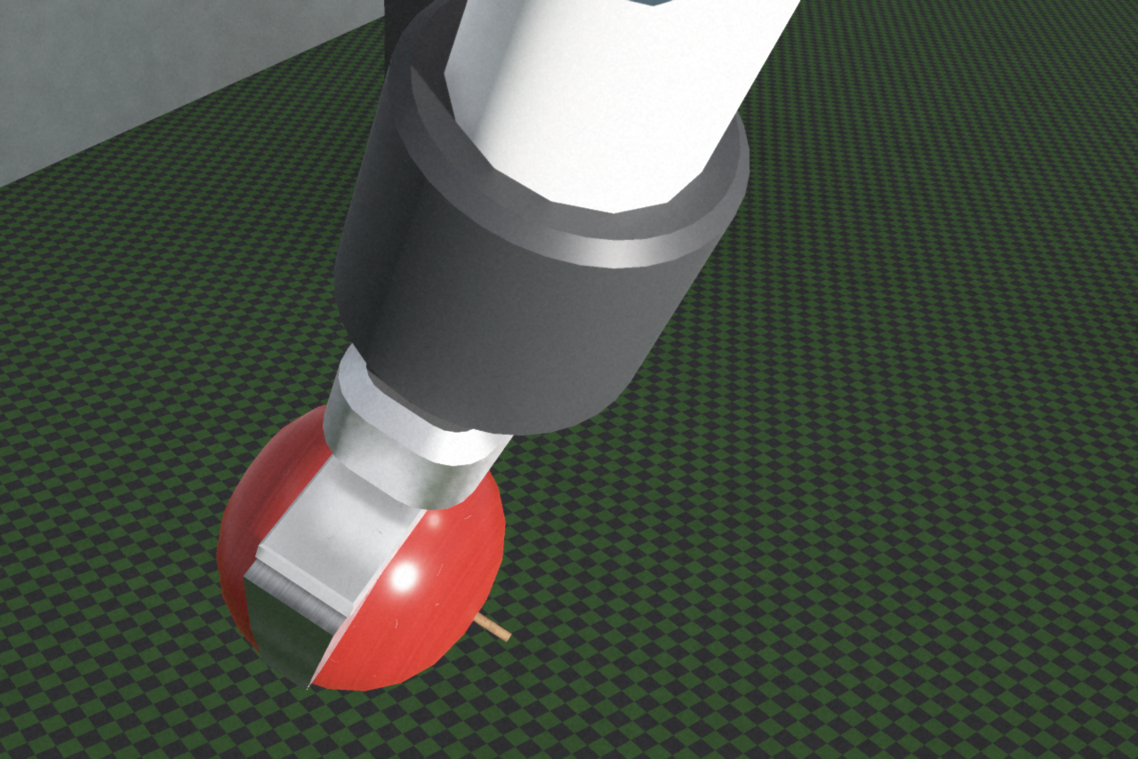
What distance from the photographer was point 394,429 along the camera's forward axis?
0.852 feet

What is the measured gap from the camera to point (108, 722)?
182.2 centimetres

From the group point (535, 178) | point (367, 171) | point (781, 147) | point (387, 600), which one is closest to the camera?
point (535, 178)

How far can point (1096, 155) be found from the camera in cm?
386.1

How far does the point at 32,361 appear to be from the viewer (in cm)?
258.9

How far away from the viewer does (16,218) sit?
311.1 cm

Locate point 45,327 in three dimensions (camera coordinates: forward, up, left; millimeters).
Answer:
(2699, 98, 984)

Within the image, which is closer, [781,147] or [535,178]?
[535,178]

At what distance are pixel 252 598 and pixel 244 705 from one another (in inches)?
65.69

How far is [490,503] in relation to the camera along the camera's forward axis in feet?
1.165

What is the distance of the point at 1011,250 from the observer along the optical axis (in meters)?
3.277

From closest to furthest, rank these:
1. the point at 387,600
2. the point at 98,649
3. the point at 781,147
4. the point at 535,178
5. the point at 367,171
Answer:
the point at 535,178 < the point at 367,171 < the point at 387,600 < the point at 98,649 < the point at 781,147

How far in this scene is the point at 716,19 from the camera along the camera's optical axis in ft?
0.618

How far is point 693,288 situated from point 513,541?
0.980 m

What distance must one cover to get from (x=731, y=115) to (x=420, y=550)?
0.153 meters

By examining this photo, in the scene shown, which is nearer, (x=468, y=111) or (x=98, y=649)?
(x=468, y=111)

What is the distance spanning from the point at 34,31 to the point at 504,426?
3.291 meters

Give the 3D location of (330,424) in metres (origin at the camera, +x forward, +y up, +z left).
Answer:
(0.272, -0.009, 0.045)

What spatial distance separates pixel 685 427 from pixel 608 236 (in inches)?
91.25

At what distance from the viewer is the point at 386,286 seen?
241 mm

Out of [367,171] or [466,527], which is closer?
[367,171]

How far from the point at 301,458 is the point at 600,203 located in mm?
146

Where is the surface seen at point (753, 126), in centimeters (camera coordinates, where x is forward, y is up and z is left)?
(389.6, 68.6, -50.1)
